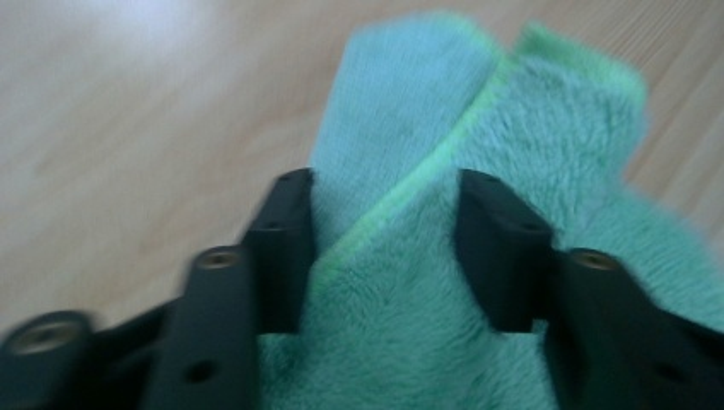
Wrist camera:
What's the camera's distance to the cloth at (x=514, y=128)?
Maybe 11.7 cm.

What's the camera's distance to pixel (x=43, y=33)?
Maybe 15.9 cm.

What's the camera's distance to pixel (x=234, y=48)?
Maybe 15.1 cm.

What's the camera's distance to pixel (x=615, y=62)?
Maybe 14.0 cm.

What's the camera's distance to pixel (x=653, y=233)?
Maybe 10.4 cm.

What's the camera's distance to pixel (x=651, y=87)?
Maybe 13.6 cm.

